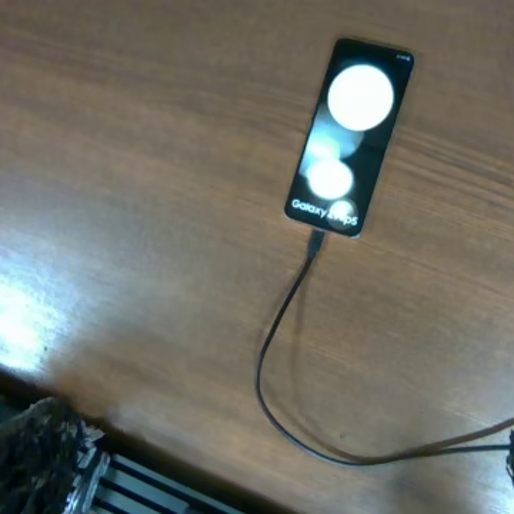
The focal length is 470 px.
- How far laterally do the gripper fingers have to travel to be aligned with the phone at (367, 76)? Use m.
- right by 0.055 m
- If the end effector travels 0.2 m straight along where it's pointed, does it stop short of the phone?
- yes
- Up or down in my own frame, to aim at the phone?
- up
